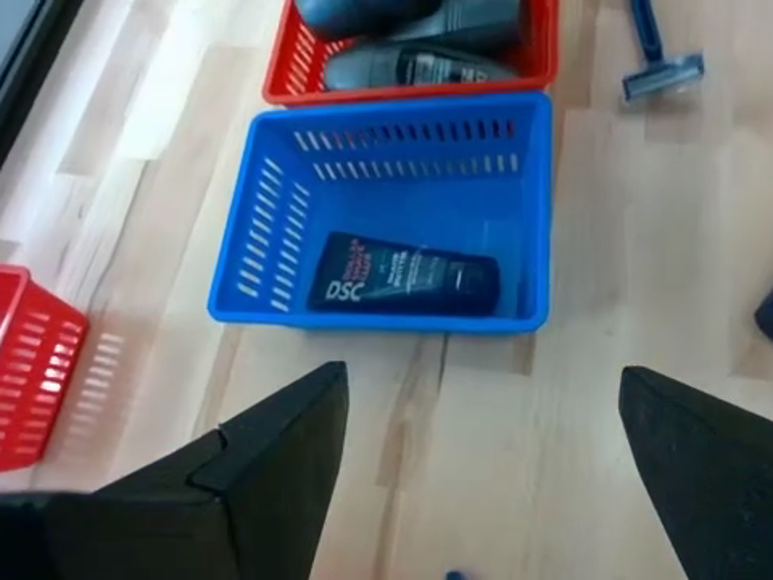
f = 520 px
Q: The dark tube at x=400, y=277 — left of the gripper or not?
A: yep
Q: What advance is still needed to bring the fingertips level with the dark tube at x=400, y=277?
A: 14.5 cm
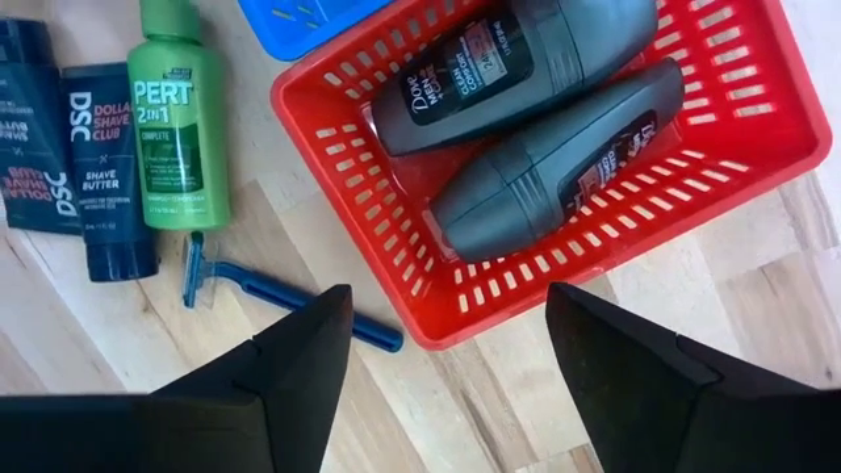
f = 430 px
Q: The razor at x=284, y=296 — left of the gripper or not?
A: yep
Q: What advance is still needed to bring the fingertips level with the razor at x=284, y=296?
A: 9.3 cm
